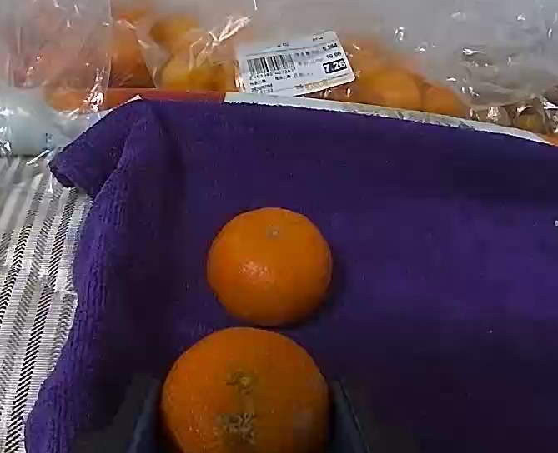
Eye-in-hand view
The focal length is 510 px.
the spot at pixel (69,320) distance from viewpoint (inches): 6
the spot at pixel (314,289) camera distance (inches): 6
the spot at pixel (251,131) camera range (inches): 8
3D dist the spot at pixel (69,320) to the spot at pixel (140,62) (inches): 6
